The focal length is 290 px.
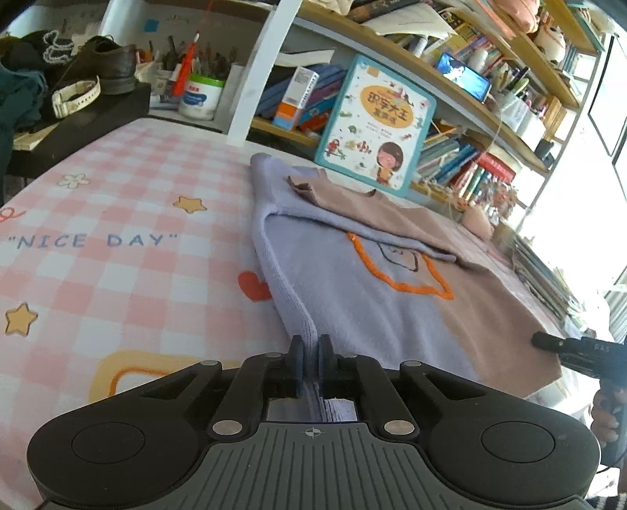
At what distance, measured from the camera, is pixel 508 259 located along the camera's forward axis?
716 millimetres

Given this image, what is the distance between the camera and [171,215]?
0.815 ft

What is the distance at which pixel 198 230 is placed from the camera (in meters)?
0.25

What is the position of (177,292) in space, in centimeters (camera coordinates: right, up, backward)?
(-9.4, -1.5, -18.4)

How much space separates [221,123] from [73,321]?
0.60 m

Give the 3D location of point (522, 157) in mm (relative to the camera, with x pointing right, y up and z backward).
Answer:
(716, 388, -762)

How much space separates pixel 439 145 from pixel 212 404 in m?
0.84

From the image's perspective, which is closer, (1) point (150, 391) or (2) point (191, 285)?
(1) point (150, 391)

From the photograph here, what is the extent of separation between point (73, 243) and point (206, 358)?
14.2 cm

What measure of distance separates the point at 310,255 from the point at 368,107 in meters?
0.49

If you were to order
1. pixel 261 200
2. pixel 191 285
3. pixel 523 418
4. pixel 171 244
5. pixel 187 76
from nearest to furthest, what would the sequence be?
pixel 523 418 → pixel 191 285 → pixel 171 244 → pixel 261 200 → pixel 187 76

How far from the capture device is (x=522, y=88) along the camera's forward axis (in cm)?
53.3

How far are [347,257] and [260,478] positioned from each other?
0.26m

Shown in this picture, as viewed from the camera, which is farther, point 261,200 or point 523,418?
point 261,200

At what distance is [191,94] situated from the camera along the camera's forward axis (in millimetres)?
519

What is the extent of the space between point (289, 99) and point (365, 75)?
7.32 inches

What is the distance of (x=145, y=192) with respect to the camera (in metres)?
0.26

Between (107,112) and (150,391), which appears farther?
(107,112)

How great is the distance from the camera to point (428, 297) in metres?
0.29

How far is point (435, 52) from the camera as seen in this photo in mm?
545

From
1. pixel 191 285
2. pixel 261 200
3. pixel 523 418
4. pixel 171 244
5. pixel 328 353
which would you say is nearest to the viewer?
pixel 523 418

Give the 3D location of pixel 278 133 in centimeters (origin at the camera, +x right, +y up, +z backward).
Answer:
(-7.9, 29.5, -58.4)

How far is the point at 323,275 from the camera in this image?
0.819 ft
